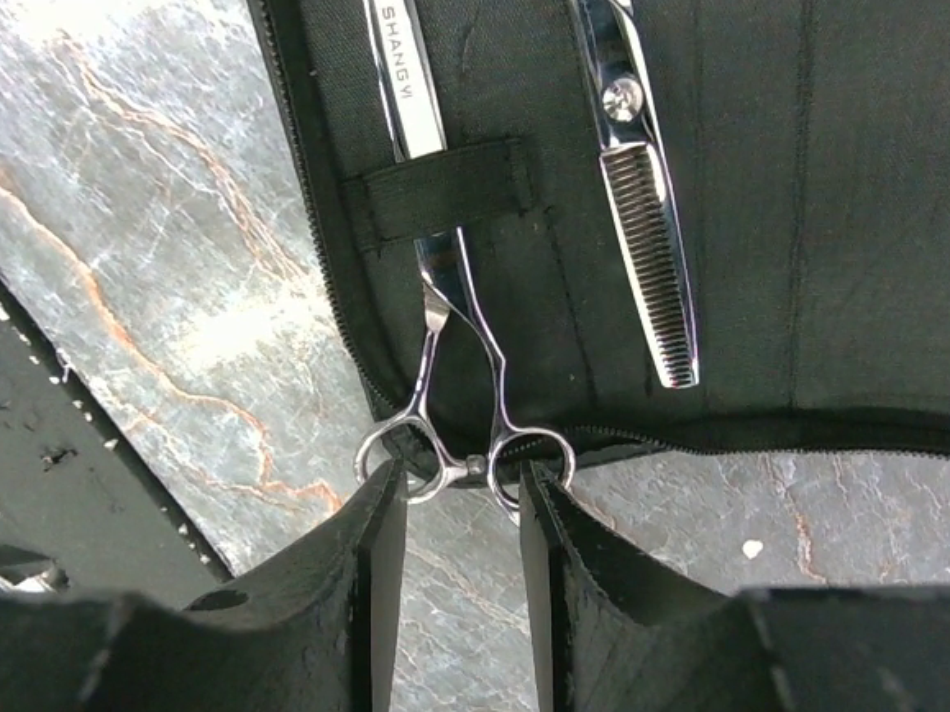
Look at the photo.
From the jaws, the black case at (831,120) is off to the right as seen in the photo.
For the silver scissors at (407,92) to get to the black case at (831,120), it must be dragged across the image to the right.
